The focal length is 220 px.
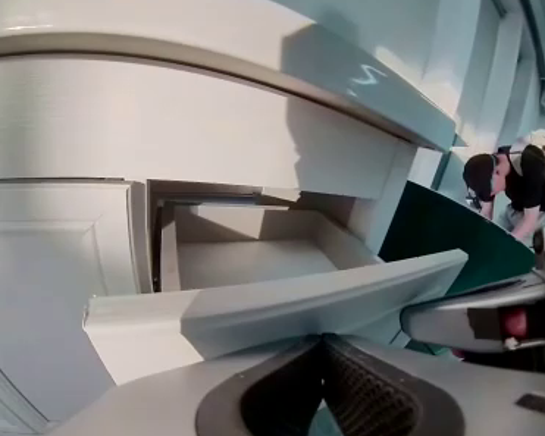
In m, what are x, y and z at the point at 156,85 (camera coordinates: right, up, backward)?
(-0.088, 0.096, -0.148)

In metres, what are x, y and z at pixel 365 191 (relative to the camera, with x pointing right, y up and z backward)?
(0.120, 0.036, -0.272)

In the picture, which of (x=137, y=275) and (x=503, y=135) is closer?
(x=137, y=275)

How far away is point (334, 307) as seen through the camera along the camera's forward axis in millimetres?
106

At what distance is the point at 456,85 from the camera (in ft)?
2.953

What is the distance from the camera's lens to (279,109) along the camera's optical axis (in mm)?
189

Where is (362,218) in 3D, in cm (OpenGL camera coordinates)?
(13.7, 0.1, -32.1)

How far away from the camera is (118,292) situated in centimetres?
19.6

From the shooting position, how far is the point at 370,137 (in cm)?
23.9

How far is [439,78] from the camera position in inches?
35.53

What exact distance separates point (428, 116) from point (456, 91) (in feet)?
4.201

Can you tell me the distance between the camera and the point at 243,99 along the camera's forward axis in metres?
0.175

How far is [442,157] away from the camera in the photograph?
1.547 m

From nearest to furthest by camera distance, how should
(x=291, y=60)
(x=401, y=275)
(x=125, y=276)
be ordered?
(x=401, y=275) → (x=291, y=60) → (x=125, y=276)

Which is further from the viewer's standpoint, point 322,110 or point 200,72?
point 322,110

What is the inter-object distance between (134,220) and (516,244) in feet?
1.899

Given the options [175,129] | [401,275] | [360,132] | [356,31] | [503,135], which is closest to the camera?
[401,275]

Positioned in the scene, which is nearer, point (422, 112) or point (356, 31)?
point (422, 112)

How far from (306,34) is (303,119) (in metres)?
0.078

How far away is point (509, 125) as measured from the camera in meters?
1.518

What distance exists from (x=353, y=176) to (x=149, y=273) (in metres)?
0.250

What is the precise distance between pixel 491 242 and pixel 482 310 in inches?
14.63

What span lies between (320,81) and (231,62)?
6.8 cm
